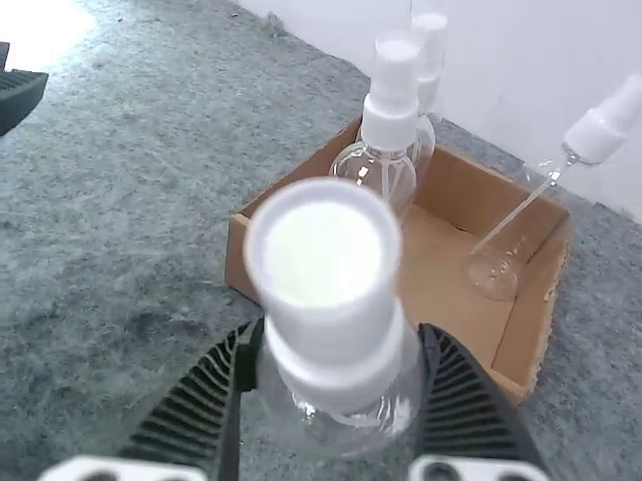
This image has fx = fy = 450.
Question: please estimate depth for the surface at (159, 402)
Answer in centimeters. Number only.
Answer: 9.2

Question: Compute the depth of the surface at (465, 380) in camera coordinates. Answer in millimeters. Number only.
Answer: 100

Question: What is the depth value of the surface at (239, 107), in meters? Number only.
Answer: 0.452

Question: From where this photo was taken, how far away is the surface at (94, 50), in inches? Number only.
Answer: 18.7

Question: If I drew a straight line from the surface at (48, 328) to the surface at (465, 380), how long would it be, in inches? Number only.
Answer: 9.4

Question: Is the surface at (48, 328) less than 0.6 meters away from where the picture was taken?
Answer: yep

